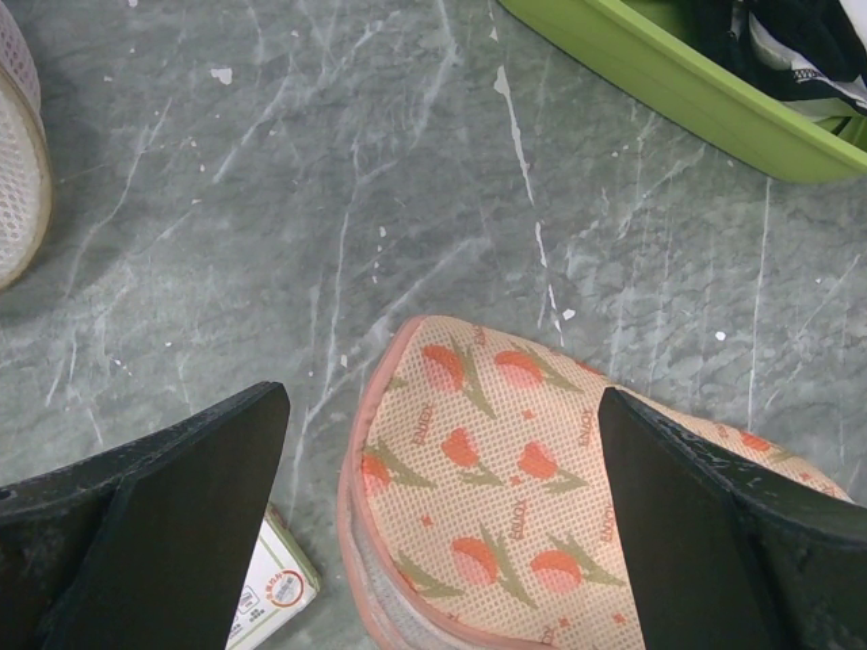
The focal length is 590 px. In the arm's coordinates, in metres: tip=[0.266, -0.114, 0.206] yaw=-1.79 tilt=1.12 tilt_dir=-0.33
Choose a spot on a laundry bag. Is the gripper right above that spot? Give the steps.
Laundry bag: at (481, 549)
Where the gripper would land: (384, 427)
Offset right in the image ≈ 0.052 m
Offset up in the image ≈ -0.060 m
Image right, in the arm's axes = (cos(yaw), sin(yaw)) = (cos(-1.79), sin(-1.79)) = (-0.217, -0.976)
Image up, in the arm's axes = (-sin(yaw), cos(yaw)) = (0.976, -0.217)
Move = offset right × image right + offset up × image up = 0.052 × (-0.217, -0.976) + (-0.060) × (0.976, -0.217) = (-0.070, -0.038) m
Goal = tip + move = (0.266, -0.114) + (-0.070, -0.038) = (0.196, -0.152) m
Distance to move = √((-0.070)² + (-0.038)²) = 0.080 m
Lined up (within 0.02 m)? 0.080 ≥ 0.02, so no
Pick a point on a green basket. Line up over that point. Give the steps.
Green basket: at (625, 37)
Where the gripper would land: (384, 427)
Offset right in the image ≈ 0.130 m
Offset up in the image ≈ 0.233 m
Image right, in the arm's axes = (cos(yaw), sin(yaw)) = (cos(-1.79), sin(-1.79)) = (-0.217, -0.976)
Image up, in the arm's axes = (-sin(yaw), cos(yaw)) = (0.976, -0.217)
Move = offset right × image right + offset up × image up = 0.130 × (-0.217, -0.976) + 0.233 × (0.976, -0.217) = (0.199, -0.177) m
Goal = tip + move = (0.266, -0.114) + (0.199, -0.177) = (0.465, -0.291) m
Distance to move = √(0.199² + (-0.177)²) = 0.266 m
Lined up to begin with (within 0.02 m)? 0.266 ≥ 0.02, so no
